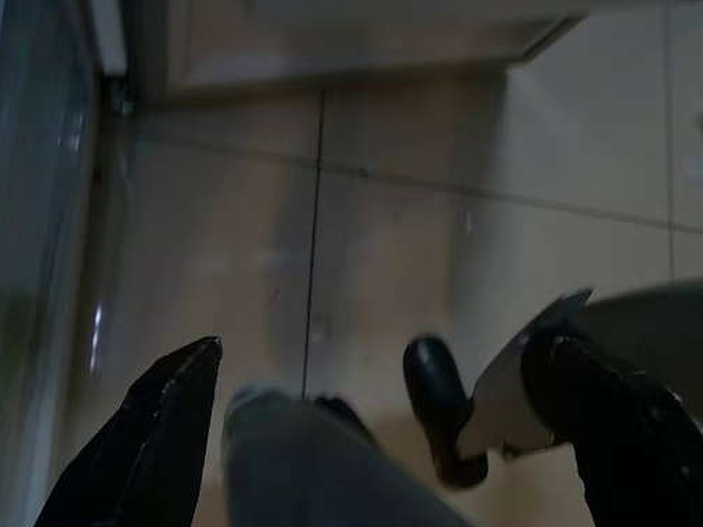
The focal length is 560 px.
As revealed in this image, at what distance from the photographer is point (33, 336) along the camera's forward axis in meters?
0.428

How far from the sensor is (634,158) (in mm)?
850

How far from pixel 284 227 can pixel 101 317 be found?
0.229 metres

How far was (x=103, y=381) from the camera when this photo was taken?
580 mm

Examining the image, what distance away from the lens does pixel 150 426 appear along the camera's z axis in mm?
76

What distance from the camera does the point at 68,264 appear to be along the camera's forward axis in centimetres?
52.4

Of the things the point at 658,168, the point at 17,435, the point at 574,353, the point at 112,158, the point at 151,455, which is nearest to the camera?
the point at 151,455

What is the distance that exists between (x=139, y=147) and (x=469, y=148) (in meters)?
0.430

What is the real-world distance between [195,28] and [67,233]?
8.52 inches

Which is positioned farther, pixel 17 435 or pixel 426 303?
pixel 426 303

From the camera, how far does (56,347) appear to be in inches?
19.57

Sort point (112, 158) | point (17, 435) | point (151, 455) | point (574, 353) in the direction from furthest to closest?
point (112, 158) > point (17, 435) > point (574, 353) > point (151, 455)

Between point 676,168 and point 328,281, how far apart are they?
59.2 cm

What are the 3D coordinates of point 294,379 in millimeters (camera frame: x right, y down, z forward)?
(-67, 137, 645)

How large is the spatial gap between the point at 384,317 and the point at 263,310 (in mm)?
149

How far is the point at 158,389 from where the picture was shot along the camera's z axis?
0.279 ft

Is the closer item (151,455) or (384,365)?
(151,455)

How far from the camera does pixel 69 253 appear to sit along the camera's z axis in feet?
1.716

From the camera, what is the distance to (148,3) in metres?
0.439

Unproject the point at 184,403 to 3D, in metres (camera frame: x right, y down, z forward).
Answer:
(-0.027, 0.023, 0.089)

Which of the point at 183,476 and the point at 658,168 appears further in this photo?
the point at 658,168

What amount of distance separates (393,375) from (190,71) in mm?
413

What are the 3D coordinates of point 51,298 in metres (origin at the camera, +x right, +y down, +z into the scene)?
(-0.259, 0.030, 0.474)
